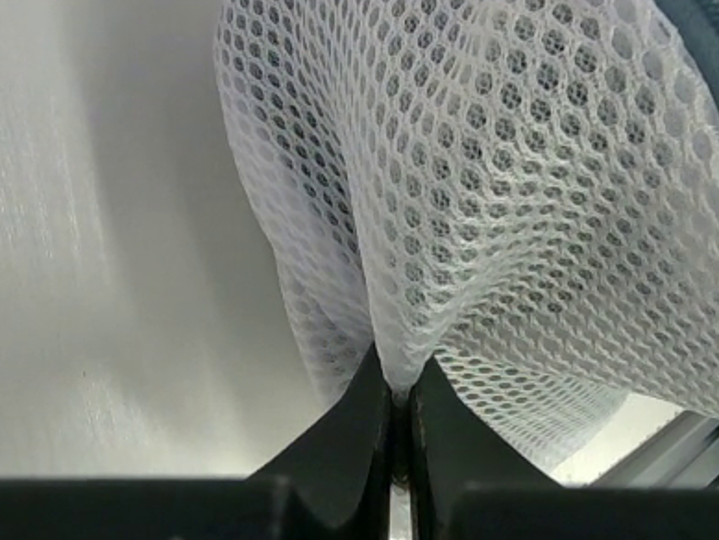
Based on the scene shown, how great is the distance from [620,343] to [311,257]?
0.06m

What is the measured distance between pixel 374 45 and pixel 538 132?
1.18 inches

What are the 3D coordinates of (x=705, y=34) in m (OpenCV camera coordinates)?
(0.042, -0.029, 0.085)

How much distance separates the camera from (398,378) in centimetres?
11.6

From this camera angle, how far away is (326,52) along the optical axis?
0.406 ft

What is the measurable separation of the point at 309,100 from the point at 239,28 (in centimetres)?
2.1

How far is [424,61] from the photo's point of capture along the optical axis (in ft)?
0.34

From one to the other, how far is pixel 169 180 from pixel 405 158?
0.275ft

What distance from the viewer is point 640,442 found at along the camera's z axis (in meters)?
0.33

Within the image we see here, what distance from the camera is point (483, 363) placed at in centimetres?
13.1

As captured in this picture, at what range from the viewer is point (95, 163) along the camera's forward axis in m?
0.16

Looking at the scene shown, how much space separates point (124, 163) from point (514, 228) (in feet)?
0.31

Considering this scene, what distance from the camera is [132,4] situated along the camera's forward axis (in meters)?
0.16

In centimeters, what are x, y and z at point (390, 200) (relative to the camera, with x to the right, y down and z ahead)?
(0.5, -1.0, 10.9)

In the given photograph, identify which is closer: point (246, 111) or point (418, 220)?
point (418, 220)

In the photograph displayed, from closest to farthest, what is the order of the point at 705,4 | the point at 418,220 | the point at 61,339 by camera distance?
the point at 705,4
the point at 418,220
the point at 61,339

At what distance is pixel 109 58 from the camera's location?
0.16 metres

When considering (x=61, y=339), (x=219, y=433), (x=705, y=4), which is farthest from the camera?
(x=219, y=433)

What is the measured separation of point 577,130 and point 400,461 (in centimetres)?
5.6

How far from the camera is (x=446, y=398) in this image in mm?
112

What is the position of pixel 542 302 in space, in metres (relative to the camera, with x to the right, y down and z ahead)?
(0.030, 0.005, 0.119)

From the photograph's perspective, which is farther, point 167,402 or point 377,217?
point 167,402

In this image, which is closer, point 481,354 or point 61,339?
point 481,354
